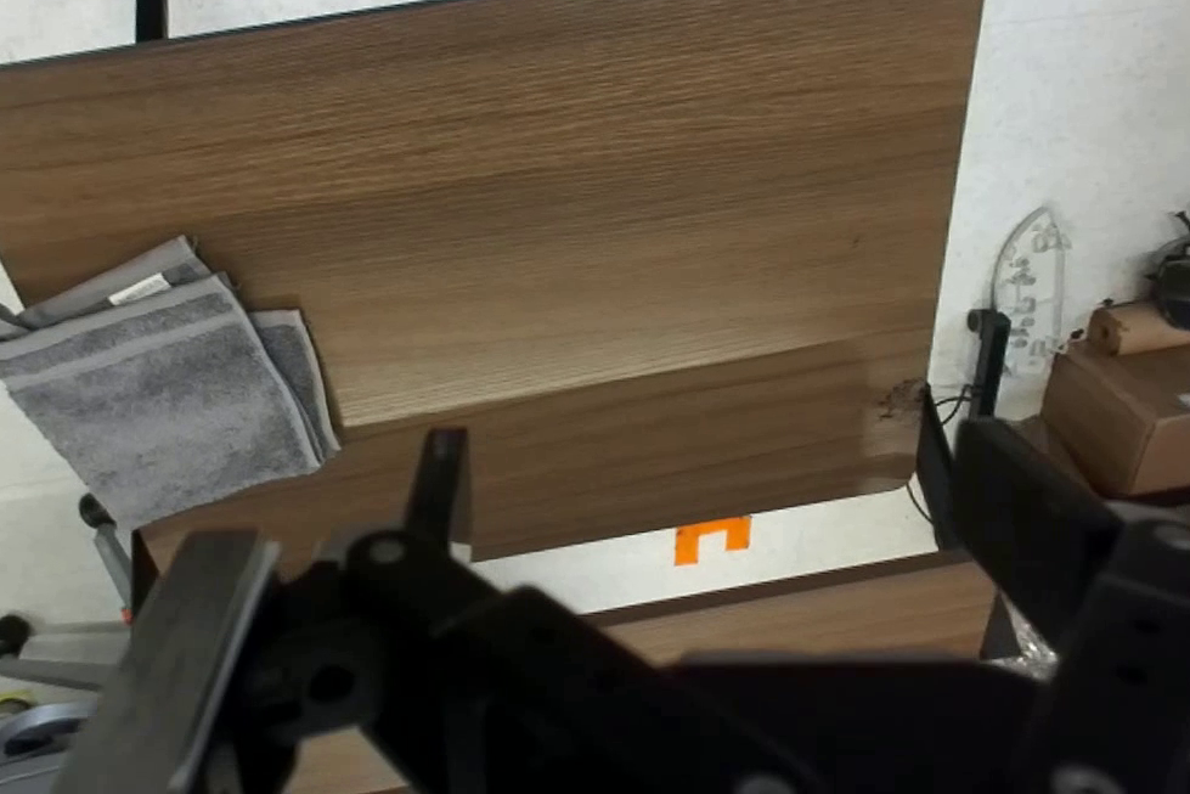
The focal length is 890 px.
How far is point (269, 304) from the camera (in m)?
0.571
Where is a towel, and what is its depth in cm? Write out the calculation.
Location: (163, 394)
Edges: (36, 426), (307, 334)
Size in pixels = sqrt((307 - 36)^2 + (426 - 334)^2) = 286 px
Actual size ≈ 18.3 cm
Depth = focal length * actual size / size in pixels = 890 * 18.3 / 286 = 56.9 cm
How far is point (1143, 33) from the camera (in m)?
1.114
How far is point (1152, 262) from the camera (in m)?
1.304
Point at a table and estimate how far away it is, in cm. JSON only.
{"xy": [541, 185], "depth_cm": 55.0}
